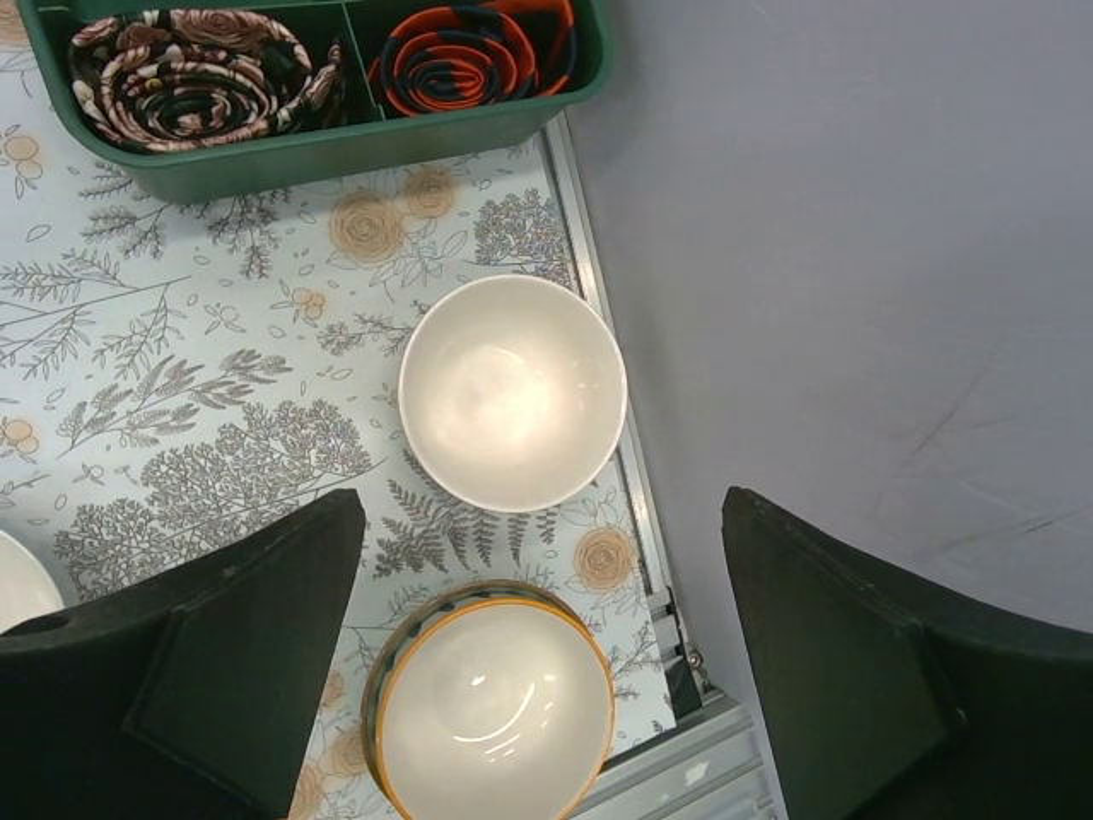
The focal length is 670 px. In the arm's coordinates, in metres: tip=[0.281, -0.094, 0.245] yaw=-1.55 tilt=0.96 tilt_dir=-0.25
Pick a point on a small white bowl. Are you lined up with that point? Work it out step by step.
Small white bowl: pixel (28, 590)
Where the gripper would land if lowered straight down: (393, 465)
Error right in the image ≈ -0.165 m
Error up in the image ≈ -0.055 m
Image right, in the arm's axes = (cos(yaw), sin(yaw)) = (cos(-1.55), sin(-1.55)) = (0.021, -1.000)
Image up, in the arm's axes = (-sin(yaw), cos(yaw)) = (1.000, 0.021)
Move = error right × image right + error up × image up = -0.165 × (0.021, -1.000) + (-0.055) × (1.000, 0.021) = (-0.058, 0.164) m
Target = tip + move = (0.281, -0.094) + (-0.058, 0.164) = (0.223, 0.070) m
Length of the move = √((-0.058)² + 0.164²) = 0.174 m
Lined up (within 0.02 m)? 0.174 ≥ 0.02, so no
